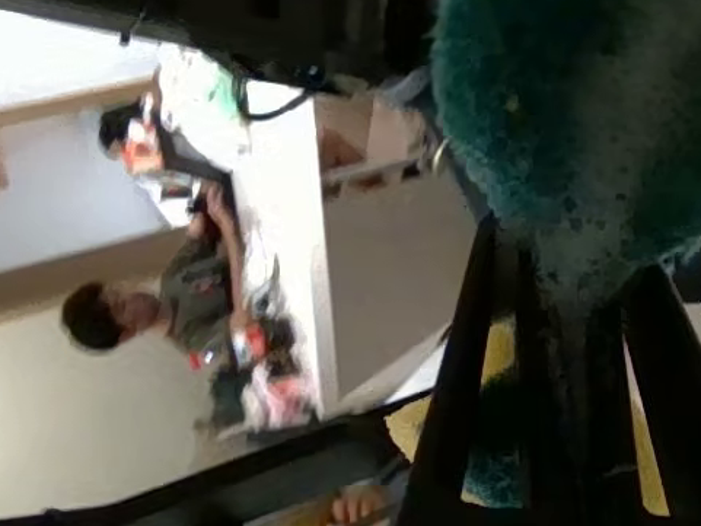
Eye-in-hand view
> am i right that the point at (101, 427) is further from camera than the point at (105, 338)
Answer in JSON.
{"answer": true}
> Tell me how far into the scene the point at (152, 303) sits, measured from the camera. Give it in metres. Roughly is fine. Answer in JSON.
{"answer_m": 2.8}
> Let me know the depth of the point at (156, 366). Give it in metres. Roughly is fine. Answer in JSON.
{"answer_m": 3.5}
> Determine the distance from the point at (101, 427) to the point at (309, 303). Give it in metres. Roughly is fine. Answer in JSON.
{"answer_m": 2.1}
